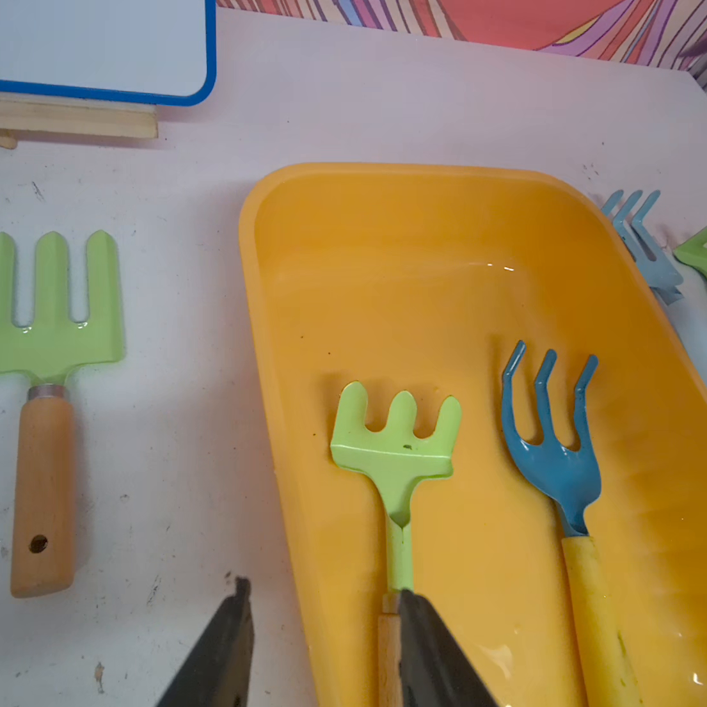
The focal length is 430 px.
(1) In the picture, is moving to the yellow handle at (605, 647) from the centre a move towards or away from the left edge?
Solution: away from
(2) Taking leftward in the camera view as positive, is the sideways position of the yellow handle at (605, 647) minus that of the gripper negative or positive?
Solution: negative
